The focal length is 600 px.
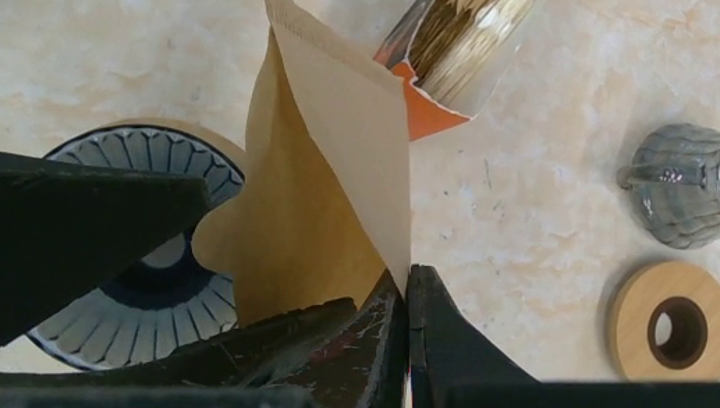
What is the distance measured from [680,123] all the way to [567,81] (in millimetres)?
109

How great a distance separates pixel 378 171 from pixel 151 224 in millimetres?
78

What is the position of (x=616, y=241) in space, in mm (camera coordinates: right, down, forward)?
(222, 33, 501)

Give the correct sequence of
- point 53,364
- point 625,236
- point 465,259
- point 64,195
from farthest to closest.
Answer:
1. point 625,236
2. point 465,259
3. point 53,364
4. point 64,195

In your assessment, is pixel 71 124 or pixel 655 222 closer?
pixel 71 124

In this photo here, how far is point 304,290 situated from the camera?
0.526ft

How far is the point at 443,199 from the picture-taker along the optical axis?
470 millimetres

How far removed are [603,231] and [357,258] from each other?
40.9 centimetres

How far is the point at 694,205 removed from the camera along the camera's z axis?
440 millimetres

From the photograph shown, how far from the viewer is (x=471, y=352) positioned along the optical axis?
3.49 inches

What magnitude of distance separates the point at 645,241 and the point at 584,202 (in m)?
0.071

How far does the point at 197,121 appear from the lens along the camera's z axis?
0.436 m

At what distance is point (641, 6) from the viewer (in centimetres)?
51.6

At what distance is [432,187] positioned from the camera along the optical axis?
1.539 ft

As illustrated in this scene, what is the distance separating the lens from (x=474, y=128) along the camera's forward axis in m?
0.478

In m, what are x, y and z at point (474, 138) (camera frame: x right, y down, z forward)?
(0.092, -0.053, 0.478)

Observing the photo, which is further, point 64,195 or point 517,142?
point 517,142

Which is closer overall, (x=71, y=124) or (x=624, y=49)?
(x=71, y=124)

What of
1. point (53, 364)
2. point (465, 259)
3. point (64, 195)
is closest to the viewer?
point (64, 195)

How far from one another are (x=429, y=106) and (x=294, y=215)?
0.212m

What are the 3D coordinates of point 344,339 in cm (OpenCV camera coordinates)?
(-0.2, 2.1, 9.6)

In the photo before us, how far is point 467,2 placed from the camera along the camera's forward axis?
36.0 cm

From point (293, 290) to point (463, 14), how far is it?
0.260 meters
